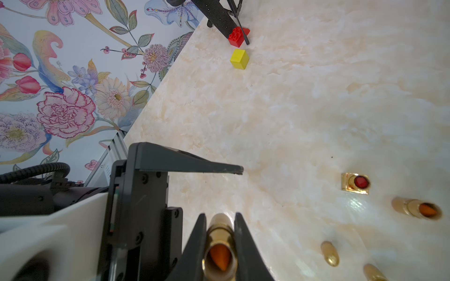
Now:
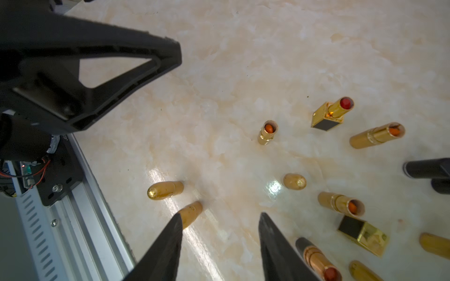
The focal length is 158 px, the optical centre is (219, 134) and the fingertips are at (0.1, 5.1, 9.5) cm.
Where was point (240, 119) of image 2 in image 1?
[269, 186]
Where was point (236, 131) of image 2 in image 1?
[267, 198]
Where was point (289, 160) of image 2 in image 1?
[323, 226]
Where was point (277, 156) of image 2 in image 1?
[309, 222]
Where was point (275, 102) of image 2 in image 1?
[299, 166]
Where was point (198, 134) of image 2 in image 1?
[236, 201]
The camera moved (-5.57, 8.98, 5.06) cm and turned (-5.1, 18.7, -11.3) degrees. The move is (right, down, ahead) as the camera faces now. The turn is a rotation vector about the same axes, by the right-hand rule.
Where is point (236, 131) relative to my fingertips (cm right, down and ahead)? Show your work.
Match in image 1: (267, 198)
Lens distortion: small, but non-square pixels can throw off triangulation
Depth ≈ 24.7 cm
Right of the camera = (x - centre x) · depth / focal length = (236 - 219) · 24.7 / 158 = 2.7 cm
Down from the camera = (y - centre y) · depth / focal length = (131 - 134) · 24.7 / 158 = -0.5 cm
From the fingertips = (right, down, depth) - fingertips = (2.7, -0.5, 24.7) - (0.1, 5.1, 9.5) = (2.6, -5.6, 15.2) cm
If I closed now, would that point be between the fingertips? no
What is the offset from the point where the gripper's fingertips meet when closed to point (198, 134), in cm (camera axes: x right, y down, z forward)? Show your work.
Match in image 1: (236, 201)
Lens distortion: small, but non-square pixels can throw off triangulation
Depth ≈ 25.5 cm
Right of the camera = (x - centre x) · depth / focal length = (198 - 219) · 25.5 / 158 = -3.4 cm
Down from the camera = (y - centre y) · depth / focal length = (134 - 134) · 25.5 / 158 = 0.0 cm
From the fingertips = (right, down, depth) - fingertips = (-3.4, 0.0, 25.5) - (0.1, 5.1, 9.5) = (-3.5, -5.1, 16.0) cm
If I closed now, would that point be between the fingertips? no
